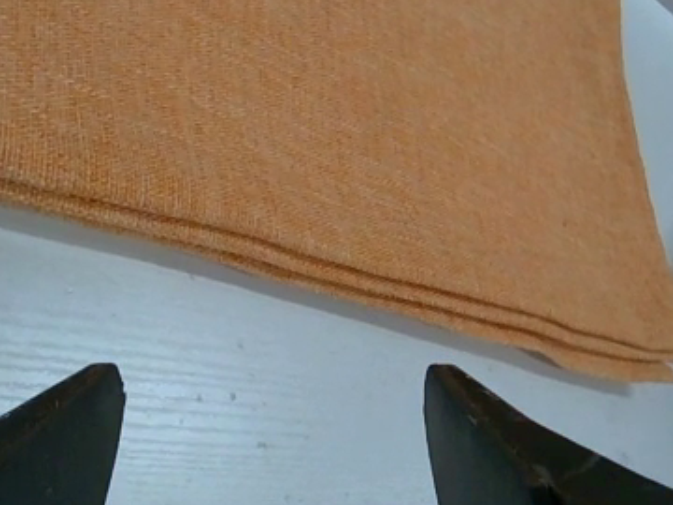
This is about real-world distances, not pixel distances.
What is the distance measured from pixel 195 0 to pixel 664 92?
48.1 cm

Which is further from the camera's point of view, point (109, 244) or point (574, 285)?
point (574, 285)

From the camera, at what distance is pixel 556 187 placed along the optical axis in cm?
43.2

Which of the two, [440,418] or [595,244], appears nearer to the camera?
[440,418]

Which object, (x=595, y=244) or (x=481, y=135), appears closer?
(x=481, y=135)

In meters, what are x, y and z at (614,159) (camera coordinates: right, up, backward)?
(0.180, 0.059, -0.484)

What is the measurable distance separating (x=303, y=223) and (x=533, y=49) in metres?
0.266

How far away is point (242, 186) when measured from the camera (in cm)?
25.6

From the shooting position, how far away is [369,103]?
340 mm

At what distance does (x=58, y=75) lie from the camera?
0.749ft

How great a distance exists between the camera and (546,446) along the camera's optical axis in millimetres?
98

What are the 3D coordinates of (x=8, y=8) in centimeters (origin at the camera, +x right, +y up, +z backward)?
(-10.0, 7.4, -22.4)

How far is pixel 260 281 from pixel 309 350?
1.29 inches

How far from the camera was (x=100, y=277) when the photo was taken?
0.234 metres

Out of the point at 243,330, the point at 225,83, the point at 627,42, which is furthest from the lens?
the point at 627,42

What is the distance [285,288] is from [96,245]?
0.076 meters

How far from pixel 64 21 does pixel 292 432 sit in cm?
16.0

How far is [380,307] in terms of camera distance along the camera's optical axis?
0.298 metres

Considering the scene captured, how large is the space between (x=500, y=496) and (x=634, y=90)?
560mm

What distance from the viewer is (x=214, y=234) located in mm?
244

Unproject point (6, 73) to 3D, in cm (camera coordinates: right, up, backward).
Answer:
(-9.6, 5.2, -21.1)

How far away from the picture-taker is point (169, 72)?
265 mm

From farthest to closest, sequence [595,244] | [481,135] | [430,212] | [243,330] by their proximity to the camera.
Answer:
1. [595,244]
2. [481,135]
3. [430,212]
4. [243,330]
